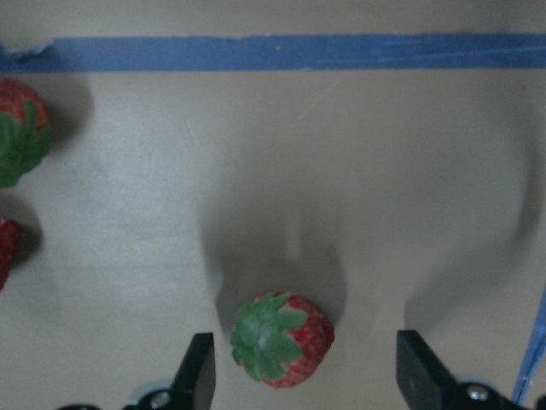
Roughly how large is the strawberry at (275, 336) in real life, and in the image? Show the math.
True size ≈ 3.1 cm
Opposite edges: (241, 307), (315, 369)
Size in pixels = √((315 - 241)² + (369 - 307)²) = 97 px
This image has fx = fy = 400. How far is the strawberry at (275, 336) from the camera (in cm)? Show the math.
Depth = focal length · true size / size in pixels = 400 · 3.1 / 97 = 12.8 cm
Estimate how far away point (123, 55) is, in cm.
11.9
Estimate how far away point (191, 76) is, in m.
0.12
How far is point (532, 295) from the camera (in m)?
0.15
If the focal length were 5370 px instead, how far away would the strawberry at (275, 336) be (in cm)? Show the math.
Depth = focal length · true size / size in pixels = 5370 · 3.1 / 97 = 171.6 cm
